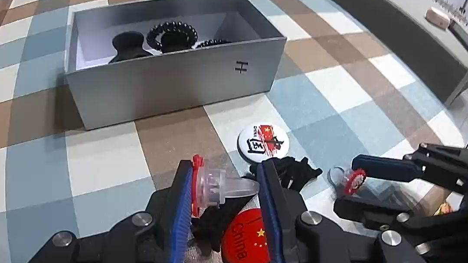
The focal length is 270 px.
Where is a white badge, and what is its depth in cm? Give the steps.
Pixel: (260, 142)
Edges: (238, 147), (287, 136)
Size in pixels = sqrt((287 - 238)^2 + (147 - 136)^2) = 50 px
Real size ≈ 4.2 cm
Distance from the camera = focal length * real size / size in pixels = 270 * 4.2 / 50 = 22.7 cm
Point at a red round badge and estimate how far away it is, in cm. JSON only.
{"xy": [243, 244], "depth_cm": 14.9}
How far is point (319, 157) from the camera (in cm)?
22.0
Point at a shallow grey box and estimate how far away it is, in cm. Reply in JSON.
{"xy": [159, 83], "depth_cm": 20.2}
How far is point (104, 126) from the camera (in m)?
0.21
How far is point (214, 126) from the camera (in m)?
0.23
